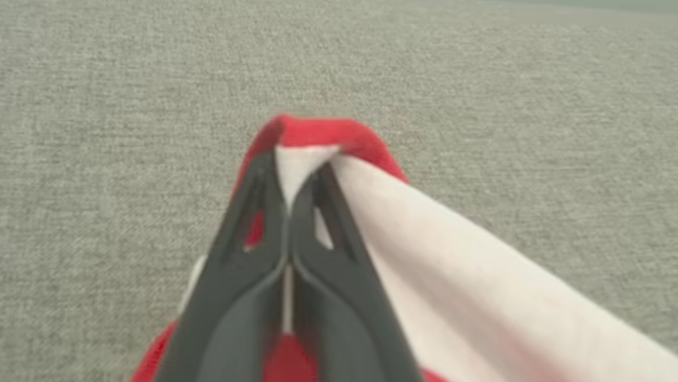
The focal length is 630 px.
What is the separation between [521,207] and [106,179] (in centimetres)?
9.3

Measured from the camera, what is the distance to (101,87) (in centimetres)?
13.8

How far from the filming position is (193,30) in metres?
0.160

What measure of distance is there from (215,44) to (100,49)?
0.029m

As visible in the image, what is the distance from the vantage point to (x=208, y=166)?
0.133 meters

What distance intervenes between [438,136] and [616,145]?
5.2cm

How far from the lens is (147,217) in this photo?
0.121m

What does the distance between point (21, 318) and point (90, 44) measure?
0.073 m

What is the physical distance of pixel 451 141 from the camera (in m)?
0.158

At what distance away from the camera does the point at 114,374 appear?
102 mm

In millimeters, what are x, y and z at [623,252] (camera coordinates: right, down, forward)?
(64, 14, 150)

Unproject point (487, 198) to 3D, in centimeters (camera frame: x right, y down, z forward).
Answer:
(3.4, 0.2, 15.0)

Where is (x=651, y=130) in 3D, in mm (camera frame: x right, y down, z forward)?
(87, -17, 183)

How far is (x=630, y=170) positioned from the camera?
16.9cm

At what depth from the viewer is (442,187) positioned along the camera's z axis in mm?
148

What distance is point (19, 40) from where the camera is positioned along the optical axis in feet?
0.464

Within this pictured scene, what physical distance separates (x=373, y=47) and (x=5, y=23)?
97mm
